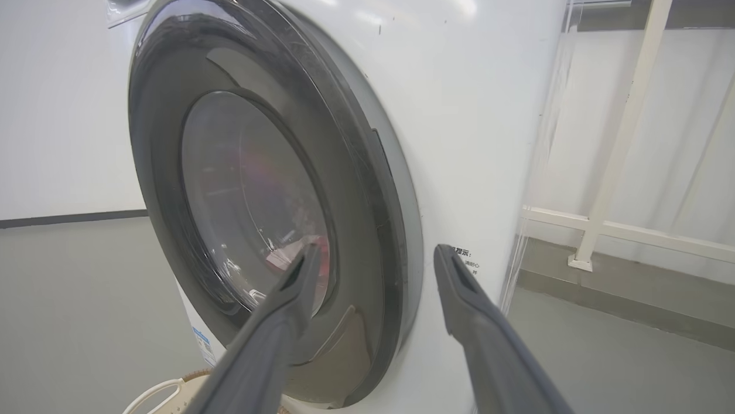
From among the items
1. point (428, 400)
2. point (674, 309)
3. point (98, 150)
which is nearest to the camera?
point (428, 400)

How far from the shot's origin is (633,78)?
24.61 inches

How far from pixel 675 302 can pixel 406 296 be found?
931 mm

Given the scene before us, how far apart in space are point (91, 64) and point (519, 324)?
1.769 metres

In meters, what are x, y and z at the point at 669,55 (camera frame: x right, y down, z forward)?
(0.705, -0.353, 0.616)

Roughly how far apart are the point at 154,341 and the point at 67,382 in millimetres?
179

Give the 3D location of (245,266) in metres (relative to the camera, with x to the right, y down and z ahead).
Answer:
(-0.188, 0.091, 0.438)

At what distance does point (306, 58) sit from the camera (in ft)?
0.581

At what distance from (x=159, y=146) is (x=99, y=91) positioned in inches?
46.38

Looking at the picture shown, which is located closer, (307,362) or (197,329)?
(307,362)

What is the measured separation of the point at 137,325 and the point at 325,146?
2.921 ft

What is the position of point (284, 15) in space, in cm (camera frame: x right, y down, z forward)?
(-5.3, -12.2, 17.8)

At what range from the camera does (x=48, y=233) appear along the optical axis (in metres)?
1.189

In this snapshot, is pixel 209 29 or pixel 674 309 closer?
pixel 209 29

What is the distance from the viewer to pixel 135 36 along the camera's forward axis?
1.157ft

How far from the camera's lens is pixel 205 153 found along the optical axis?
38.8cm

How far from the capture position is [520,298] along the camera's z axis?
0.813 metres

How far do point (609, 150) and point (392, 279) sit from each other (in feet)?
2.657

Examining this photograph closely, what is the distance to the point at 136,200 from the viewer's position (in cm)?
130.5

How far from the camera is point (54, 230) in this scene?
1212 mm

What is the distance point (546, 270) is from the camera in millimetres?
820

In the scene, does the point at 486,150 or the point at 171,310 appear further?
the point at 171,310

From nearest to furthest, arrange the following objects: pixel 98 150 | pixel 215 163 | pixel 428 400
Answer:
1. pixel 428 400
2. pixel 215 163
3. pixel 98 150
